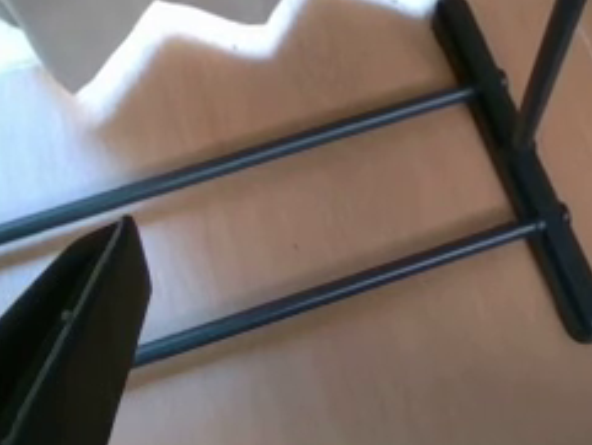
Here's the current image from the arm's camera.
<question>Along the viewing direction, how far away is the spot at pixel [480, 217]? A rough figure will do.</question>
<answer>0.80 meters</answer>
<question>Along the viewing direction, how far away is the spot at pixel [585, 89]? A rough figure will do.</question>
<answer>0.86 meters</answer>
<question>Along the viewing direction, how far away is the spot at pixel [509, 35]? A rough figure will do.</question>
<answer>0.89 meters</answer>
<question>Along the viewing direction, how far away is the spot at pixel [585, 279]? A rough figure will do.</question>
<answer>0.73 meters</answer>
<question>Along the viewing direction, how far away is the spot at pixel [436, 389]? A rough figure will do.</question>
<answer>0.73 meters</answer>
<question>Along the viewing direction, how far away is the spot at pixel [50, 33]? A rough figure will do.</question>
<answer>0.78 meters</answer>
